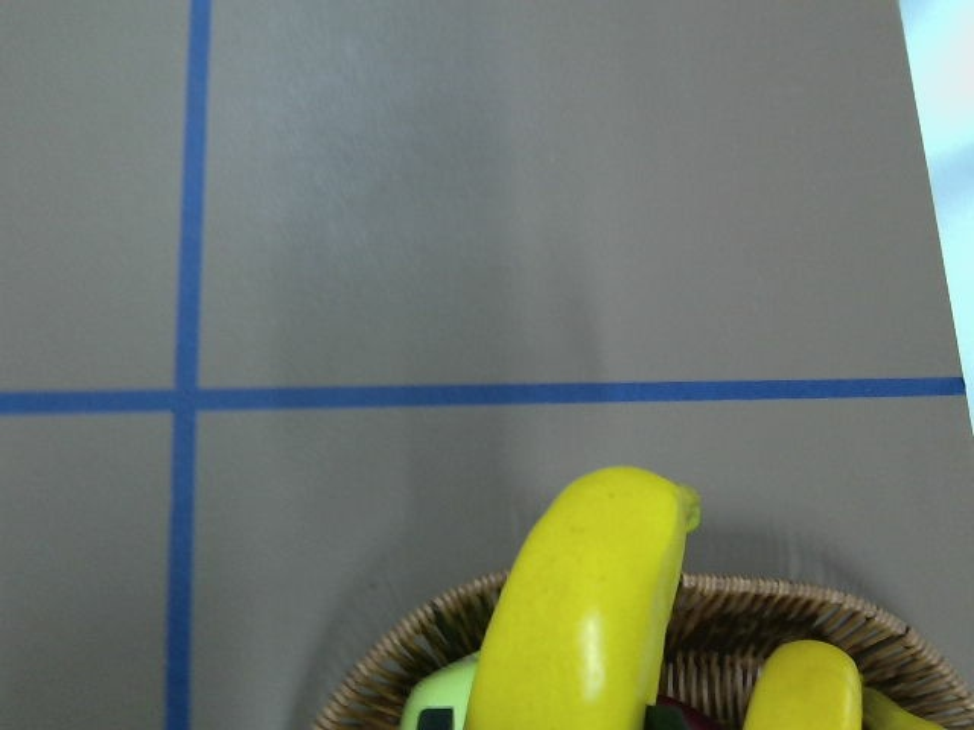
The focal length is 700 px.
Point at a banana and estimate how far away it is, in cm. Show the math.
Pixel: (572, 642)
Edge pixels: (504, 587), (665, 626)
Size in pixels = sqrt((665 - 504)^2 + (626 - 587)^2) = 166 px
Actual size: about 3.8 cm
Distance = focal length * actual size / size in pixels = 700 * 3.8 / 166 = 16.0 cm
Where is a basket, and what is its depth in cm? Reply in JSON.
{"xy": [728, 622], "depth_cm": 31.4}
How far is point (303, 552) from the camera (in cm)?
31.2
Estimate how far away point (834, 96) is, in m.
0.41
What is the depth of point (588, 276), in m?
0.36
